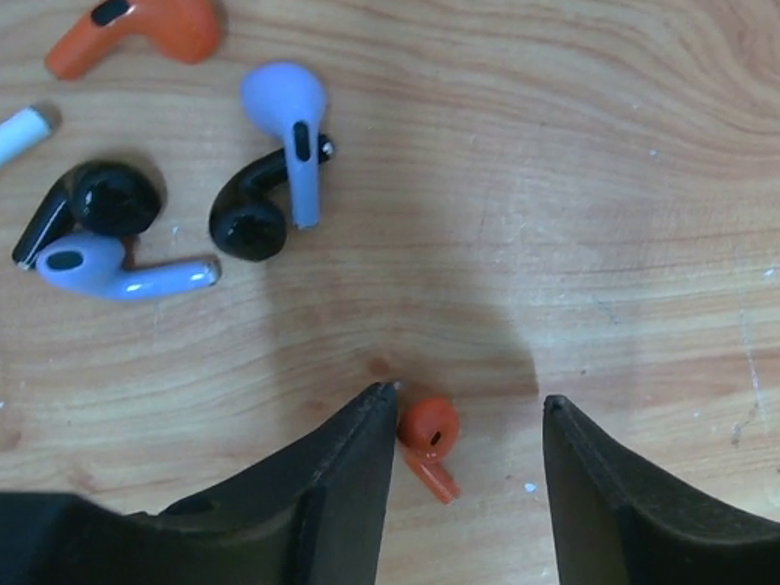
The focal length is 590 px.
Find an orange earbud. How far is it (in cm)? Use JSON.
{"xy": [163, 6], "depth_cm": 10.5}
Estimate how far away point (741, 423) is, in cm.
17.5
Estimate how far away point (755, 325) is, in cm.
16.4
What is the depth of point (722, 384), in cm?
16.9
